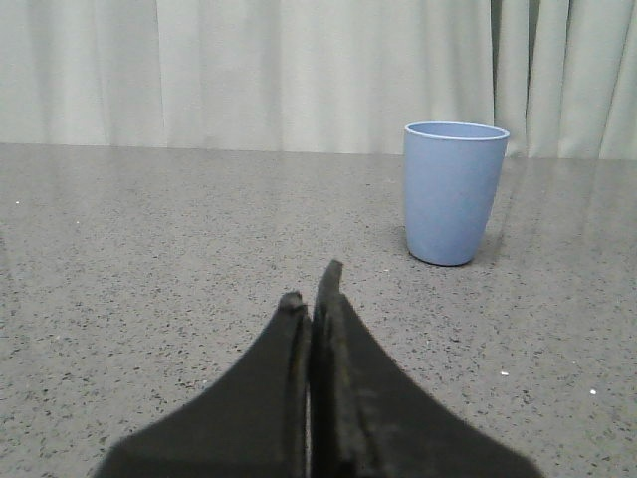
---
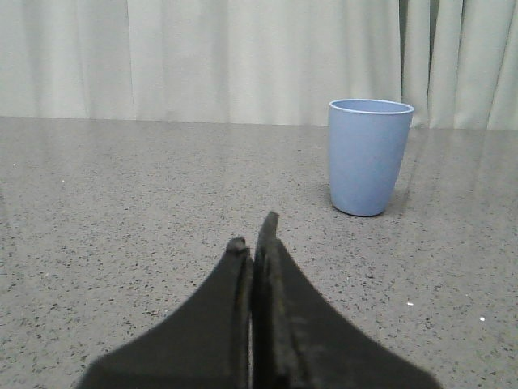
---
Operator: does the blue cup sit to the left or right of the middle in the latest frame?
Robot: Right
